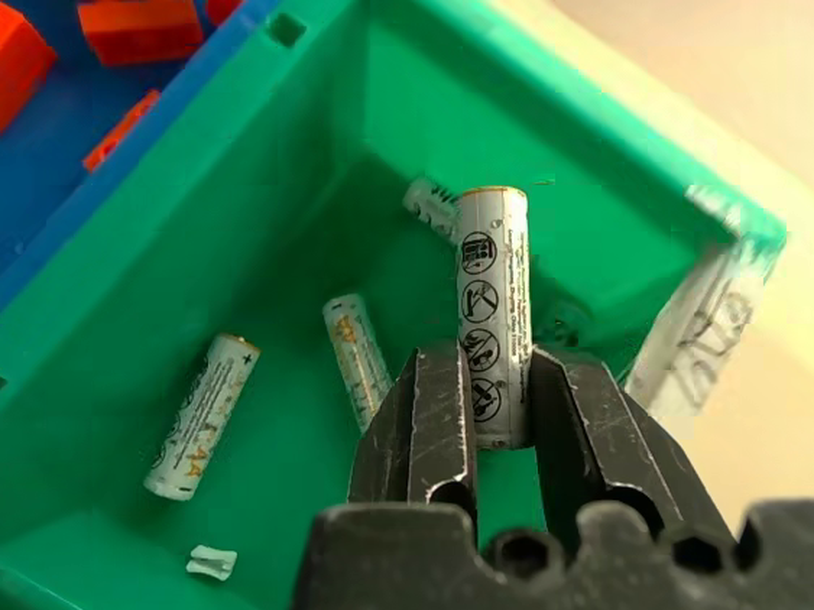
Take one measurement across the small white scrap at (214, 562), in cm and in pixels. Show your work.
Physical size ≈ 1.3 cm
Edges: (191, 556), (233, 567)
Apparent size = sqrt((233 - 191)^2 + (567 - 556)^2) = 43 px
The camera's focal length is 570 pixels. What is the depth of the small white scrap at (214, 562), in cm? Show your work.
Distance = focal length * physical size / apparent size = 570 * 1.3 / 43 = 17.2 cm
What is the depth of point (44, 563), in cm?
12.1
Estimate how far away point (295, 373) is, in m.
0.19
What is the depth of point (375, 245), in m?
0.20
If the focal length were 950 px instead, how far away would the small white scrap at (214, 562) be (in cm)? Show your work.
Distance = focal length * physical size / apparent size = 950 * 1.3 / 43 = 28.7 cm
